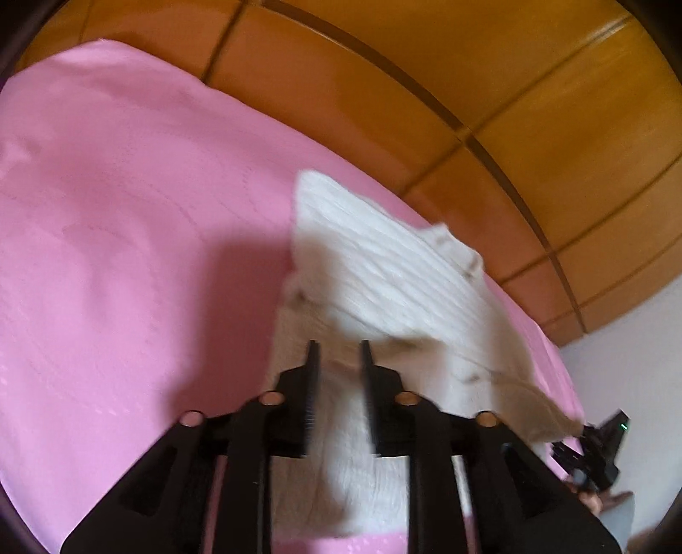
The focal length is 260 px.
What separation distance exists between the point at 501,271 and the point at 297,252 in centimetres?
55.2

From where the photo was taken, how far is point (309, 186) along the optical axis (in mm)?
232

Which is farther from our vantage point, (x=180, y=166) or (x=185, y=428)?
(x=180, y=166)

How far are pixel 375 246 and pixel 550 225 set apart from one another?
462 millimetres

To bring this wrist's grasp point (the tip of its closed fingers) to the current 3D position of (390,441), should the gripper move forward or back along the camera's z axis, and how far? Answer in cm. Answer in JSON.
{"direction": "back", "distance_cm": 6.1}

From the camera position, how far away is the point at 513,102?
257 mm

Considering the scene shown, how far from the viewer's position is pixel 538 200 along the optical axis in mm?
387

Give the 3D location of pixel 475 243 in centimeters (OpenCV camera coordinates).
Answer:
(28.1, -8.6, 50.1)

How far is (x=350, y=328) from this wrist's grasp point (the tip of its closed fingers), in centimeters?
5.4

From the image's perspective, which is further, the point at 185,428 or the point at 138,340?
the point at 138,340

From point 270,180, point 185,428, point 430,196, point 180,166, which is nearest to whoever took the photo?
point 185,428

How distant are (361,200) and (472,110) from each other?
0.247 metres

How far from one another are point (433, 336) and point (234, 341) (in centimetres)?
17.2

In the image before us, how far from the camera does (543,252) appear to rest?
483mm

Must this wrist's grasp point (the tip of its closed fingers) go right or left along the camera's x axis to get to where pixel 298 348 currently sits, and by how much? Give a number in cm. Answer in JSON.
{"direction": "left", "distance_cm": 2.6}

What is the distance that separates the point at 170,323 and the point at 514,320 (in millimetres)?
657

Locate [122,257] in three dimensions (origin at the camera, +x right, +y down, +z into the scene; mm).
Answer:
(-136, -17, 122)

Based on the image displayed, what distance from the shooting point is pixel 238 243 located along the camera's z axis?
7.22 inches

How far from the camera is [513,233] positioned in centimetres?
46.1

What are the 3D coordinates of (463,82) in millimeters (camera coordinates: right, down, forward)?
(169, -279, 257)

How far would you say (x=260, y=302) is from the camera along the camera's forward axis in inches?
6.79

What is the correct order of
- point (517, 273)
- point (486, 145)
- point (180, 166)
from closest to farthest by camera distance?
point (180, 166) → point (486, 145) → point (517, 273)

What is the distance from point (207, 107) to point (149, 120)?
8.8 centimetres

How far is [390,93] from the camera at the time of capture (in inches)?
11.72

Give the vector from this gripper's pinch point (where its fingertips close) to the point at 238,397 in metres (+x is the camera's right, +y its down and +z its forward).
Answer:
(-0.058, 0.029, 0.001)

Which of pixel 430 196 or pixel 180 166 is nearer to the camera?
pixel 180 166

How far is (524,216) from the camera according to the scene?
1.387ft
